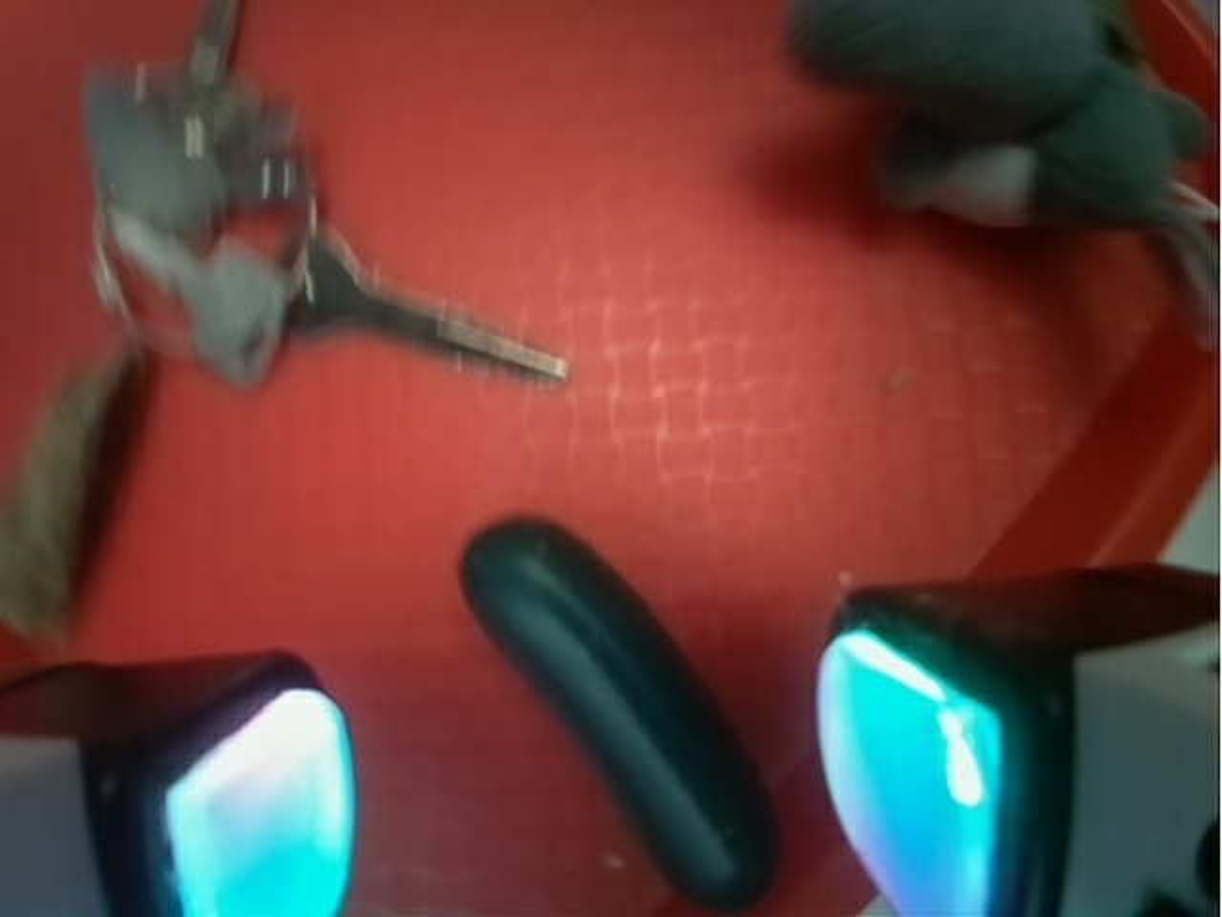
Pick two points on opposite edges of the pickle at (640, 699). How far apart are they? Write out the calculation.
Actual size: about 2.1 cm
Edges: (580, 744), (689, 665)
Size in pixels = sqrt((689 - 580)^2 + (744 - 665)^2) = 135 px
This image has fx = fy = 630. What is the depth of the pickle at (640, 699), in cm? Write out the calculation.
Depth = focal length * actual size / size in pixels = 630 * 2.1 / 135 = 9.8 cm
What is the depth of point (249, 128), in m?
0.122
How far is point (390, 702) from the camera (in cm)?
11.5
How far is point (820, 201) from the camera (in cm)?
11.9
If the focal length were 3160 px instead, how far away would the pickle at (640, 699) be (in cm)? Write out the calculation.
Depth = focal length * actual size / size in pixels = 3160 * 2.1 / 135 = 49.2 cm
